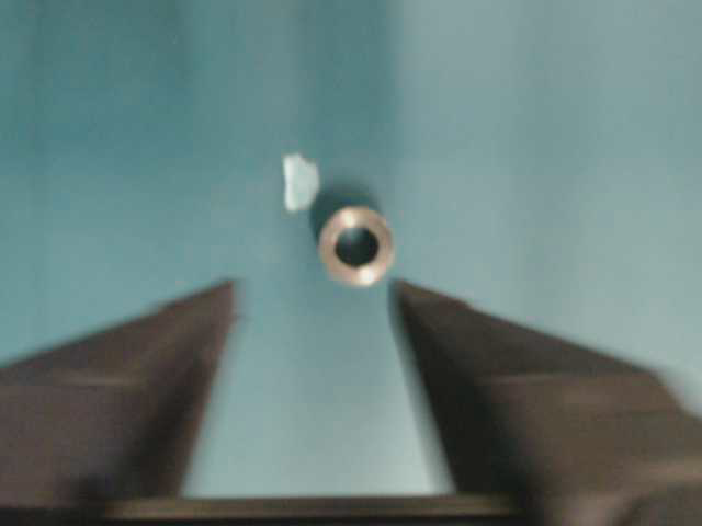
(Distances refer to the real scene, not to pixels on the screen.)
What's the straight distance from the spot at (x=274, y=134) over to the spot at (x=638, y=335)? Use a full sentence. Taking depth into account, the spot at (x=274, y=134) and the spot at (x=638, y=335) are 5.8 inches apart.
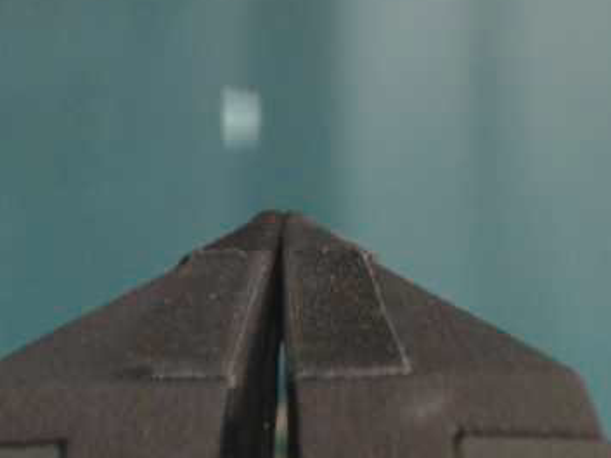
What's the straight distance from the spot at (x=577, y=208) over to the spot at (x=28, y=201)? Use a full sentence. Taking depth into account, the spot at (x=577, y=208) and the spot at (x=28, y=201) are 6.8 inches apart.
